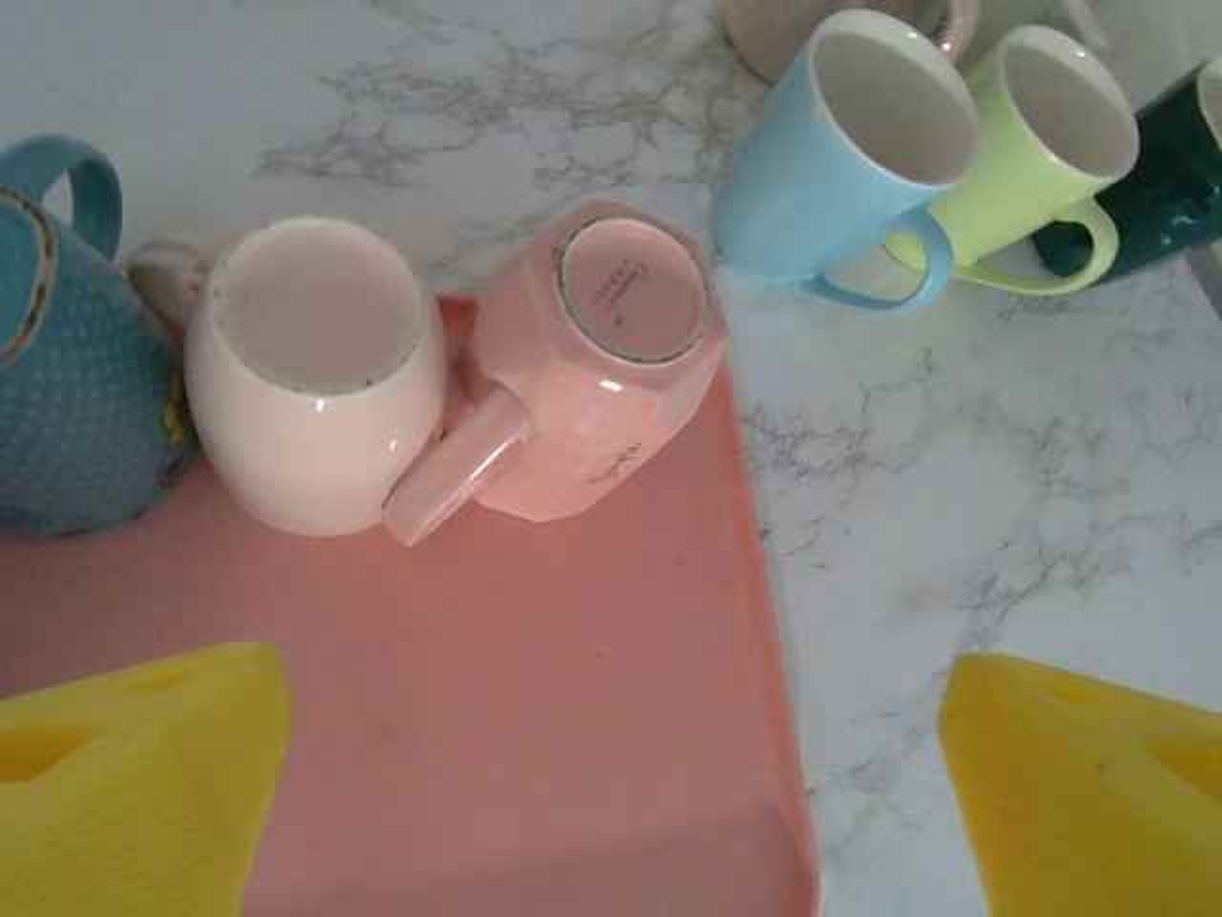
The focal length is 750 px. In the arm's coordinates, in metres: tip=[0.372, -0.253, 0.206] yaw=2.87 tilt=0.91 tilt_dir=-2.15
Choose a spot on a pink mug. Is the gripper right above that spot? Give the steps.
Pink mug: at (602, 363)
Going straight down, the gripper lands at: (424, 704)
Error right in the image ≈ 0.025 m
Error up in the image ≈ 0.086 m
Image right, in the arm's axes = (cos(yaw), sin(yaw)) = (cos(2.87), sin(2.87)) = (-0.963, 0.268)
Image up, in the arm's axes = (-sin(yaw), cos(yaw)) = (-0.268, -0.963)
Move = error right × image right + error up × image up = 0.025 × (-0.963, 0.268) + 0.086 × (-0.268, -0.963) = (-0.047, -0.076) m
New position = tip + move = (0.372, -0.253) + (-0.047, -0.076) = (0.325, -0.329) m
Length of the move = √((-0.047)² + (-0.076)²) = 0.089 m
Lined up (within 0.02 m)? 0.089 ≥ 0.02, so no
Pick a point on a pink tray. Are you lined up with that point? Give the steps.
Pink tray: at (478, 765)
Going straight down, the gripper lands at: (424, 704)
Error right in the image ≈ 0.020 m
Error up in the image ≈ -0.020 m
Image right, in the arm's axes = (cos(yaw), sin(yaw)) = (cos(2.87), sin(2.87)) = (-0.963, 0.268)
Image up, in the arm's axes = (-sin(yaw), cos(yaw)) = (-0.268, -0.963)
Move = error right × image right + error up × image up = 0.020 × (-0.963, 0.268) + (-0.020) × (-0.268, -0.963) = (-0.014, 0.025) m
New position = tip + move = (0.372, -0.253) + (-0.014, 0.025) = (0.358, -0.228) m
Length of the move = √((-0.014)² + 0.025²) = 0.029 m
Lined up (within 0.02 m)? 0.029 ≥ 0.02, so no
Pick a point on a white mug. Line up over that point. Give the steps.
White mug: at (317, 371)
Going straight down, the gripper lands at: (424, 704)
Error right in the image ≈ -0.046 m
Error up in the image ≈ 0.074 m
Image right, in the arm's axes = (cos(yaw), sin(yaw)) = (cos(2.87), sin(2.87)) = (-0.963, 0.268)
Image up, in the arm's axes = (-sin(yaw), cos(yaw)) = (-0.268, -0.963)
Move = error right × image right + error up × image up = -0.046 × (-0.963, 0.268) + 0.074 × (-0.268, -0.963) = (0.024, -0.084) m
New position = tip + move = (0.372, -0.253) + (0.024, -0.084) = (0.396, -0.337) m
Length of the move = √(0.024² + (-0.084)²) = 0.087 m
Lined up before moving (within 0.02 m)? 0.087 ≥ 0.02, so no
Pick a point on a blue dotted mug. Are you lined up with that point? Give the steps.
Blue dotted mug: at (58, 363)
Going straight down, the gripper lands at: (424, 704)
Error right in the image ≈ -0.102 m
Error up in the image ≈ 0.070 m
Image right, in the arm's axes = (cos(yaw), sin(yaw)) = (cos(2.87), sin(2.87)) = (-0.963, 0.268)
Image up, in the arm's axes = (-sin(yaw), cos(yaw)) = (-0.268, -0.963)
Move = error right × image right + error up × image up = -0.102 × (-0.963, 0.268) + 0.070 × (-0.268, -0.963) = (0.079, -0.095) m
New position = tip + move = (0.372, -0.253) + (0.079, -0.095) = (0.451, -0.348) m
Length of the move = √(0.079² + (-0.095)²) = 0.124 m
Lined up (within 0.02 m)? 0.124 ≥ 0.02, so no
